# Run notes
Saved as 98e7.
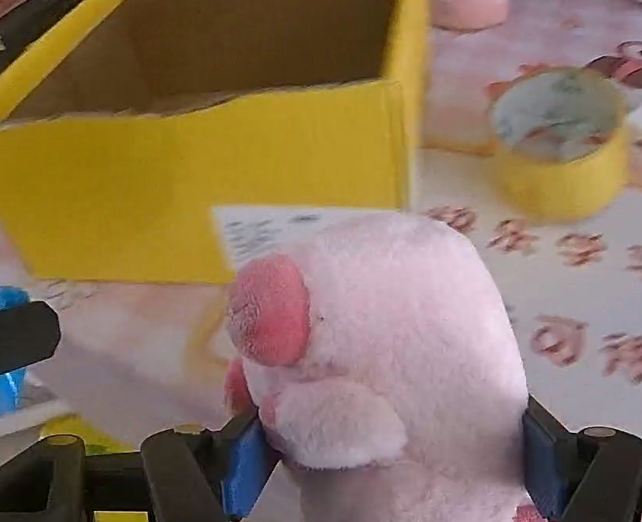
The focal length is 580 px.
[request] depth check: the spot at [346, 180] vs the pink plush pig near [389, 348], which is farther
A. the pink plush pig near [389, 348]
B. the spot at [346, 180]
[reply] B
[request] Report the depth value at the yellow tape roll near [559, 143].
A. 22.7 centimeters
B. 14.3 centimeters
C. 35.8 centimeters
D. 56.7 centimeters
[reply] C
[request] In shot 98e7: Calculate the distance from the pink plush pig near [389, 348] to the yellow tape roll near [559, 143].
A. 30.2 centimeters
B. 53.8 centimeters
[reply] A
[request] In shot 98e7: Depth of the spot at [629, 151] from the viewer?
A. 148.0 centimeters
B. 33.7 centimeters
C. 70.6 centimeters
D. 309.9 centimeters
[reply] B
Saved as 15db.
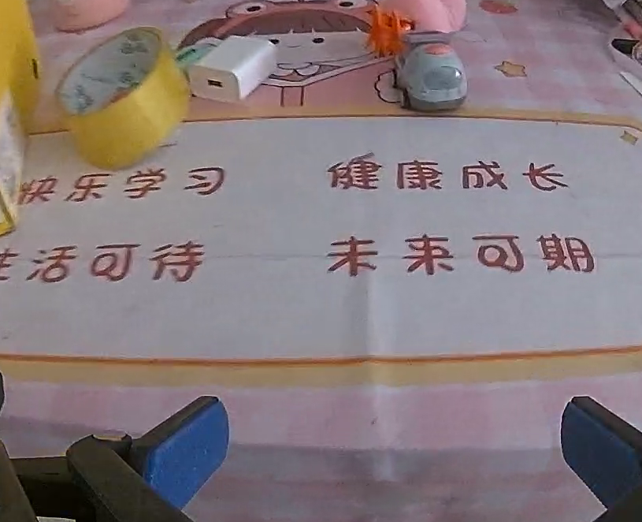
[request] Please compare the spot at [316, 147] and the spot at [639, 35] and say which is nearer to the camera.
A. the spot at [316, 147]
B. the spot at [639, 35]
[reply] A
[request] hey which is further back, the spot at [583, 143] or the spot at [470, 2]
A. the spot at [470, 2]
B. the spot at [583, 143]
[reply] A
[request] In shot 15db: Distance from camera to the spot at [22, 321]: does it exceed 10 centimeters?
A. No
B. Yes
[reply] B
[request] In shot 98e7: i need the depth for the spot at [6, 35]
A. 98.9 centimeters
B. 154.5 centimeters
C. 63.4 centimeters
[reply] C
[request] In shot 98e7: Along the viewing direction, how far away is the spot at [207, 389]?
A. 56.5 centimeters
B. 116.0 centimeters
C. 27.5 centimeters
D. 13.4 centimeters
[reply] C
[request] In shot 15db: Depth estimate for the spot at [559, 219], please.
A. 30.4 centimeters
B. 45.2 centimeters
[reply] A
